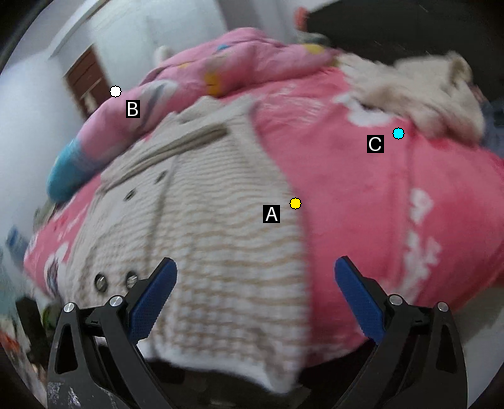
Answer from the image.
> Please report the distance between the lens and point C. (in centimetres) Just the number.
20.9
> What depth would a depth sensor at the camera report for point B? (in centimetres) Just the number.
175.0
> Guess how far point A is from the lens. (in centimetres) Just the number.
17.7
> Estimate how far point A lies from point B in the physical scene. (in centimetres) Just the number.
296.4
